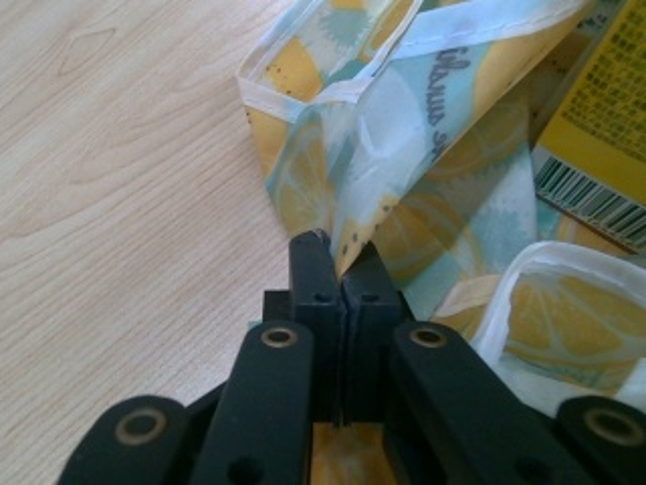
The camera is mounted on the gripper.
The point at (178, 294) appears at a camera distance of 13.7cm.
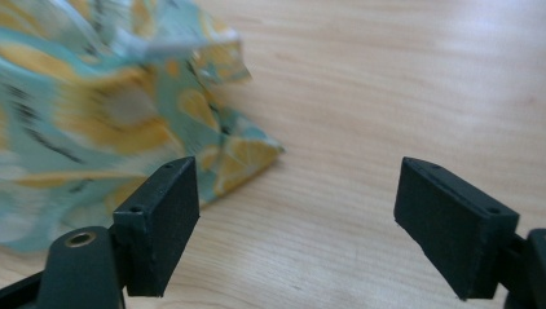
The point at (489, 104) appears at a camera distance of 21.8cm.
